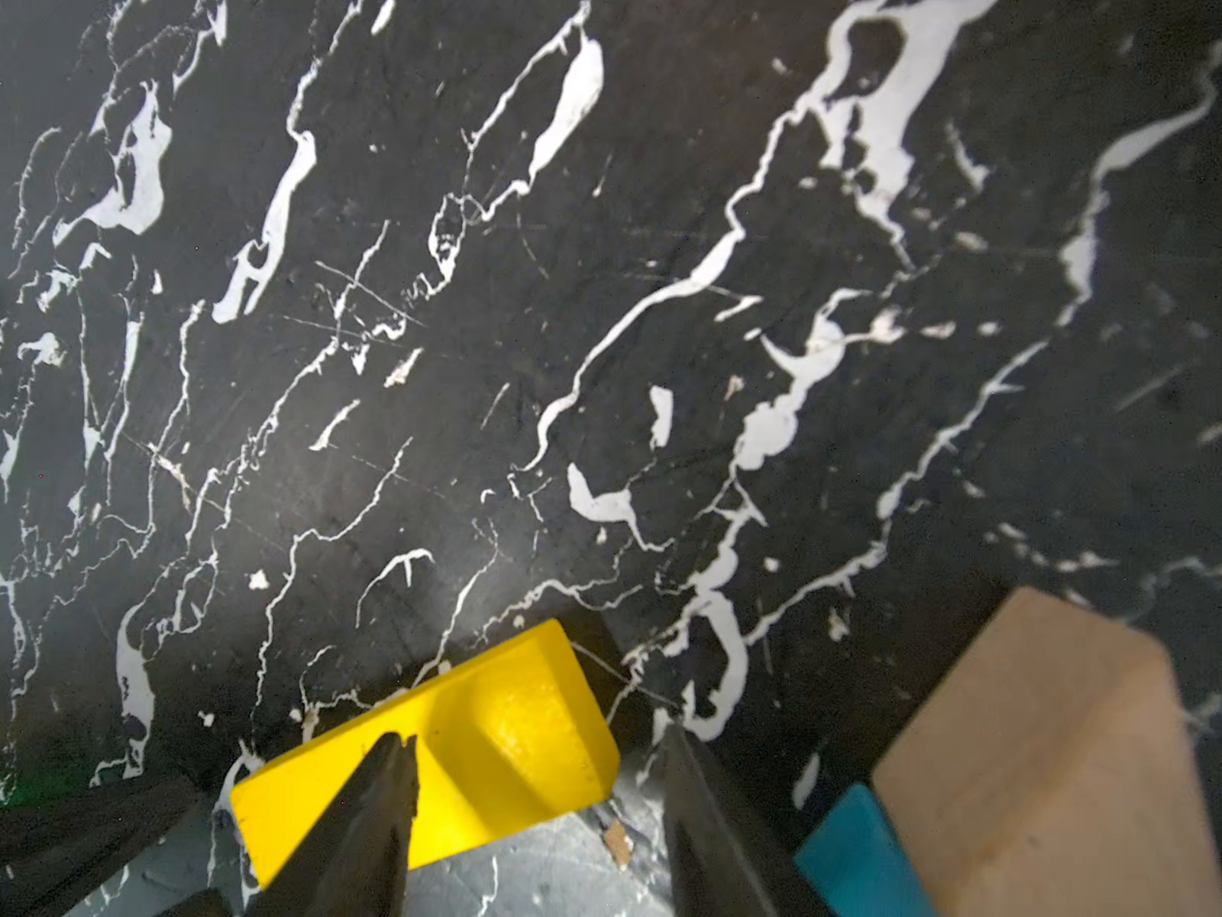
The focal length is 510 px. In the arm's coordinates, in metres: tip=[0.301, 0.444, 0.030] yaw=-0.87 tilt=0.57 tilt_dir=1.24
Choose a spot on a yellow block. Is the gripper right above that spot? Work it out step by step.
Yellow block: pixel (517, 746)
Where the gripper would land: (542, 757)
Offset right in the image ≈ -0.004 m
Offset up in the image ≈ 0.002 m
Image right, in the arm's axes = (cos(yaw), sin(yaw)) = (cos(-0.87), sin(-0.87)) = (0.645, -0.764)
Image up, in the arm's axes = (-sin(yaw), cos(yaw)) = (0.764, 0.645)
Move = offset right * image right + offset up * image up = -0.004 * (0.645, -0.764) + 0.002 * (0.764, 0.645) = (-0.001, 0.004) m
Target = tip + move = (0.301, 0.444) + (-0.001, 0.004) = (0.300, 0.448) m
Distance to move = sqrt((-0.001)^2 + 0.004^2) = 0.004 m
Lined up (within 0.02 m)? 0.004 < 0.02, so yes
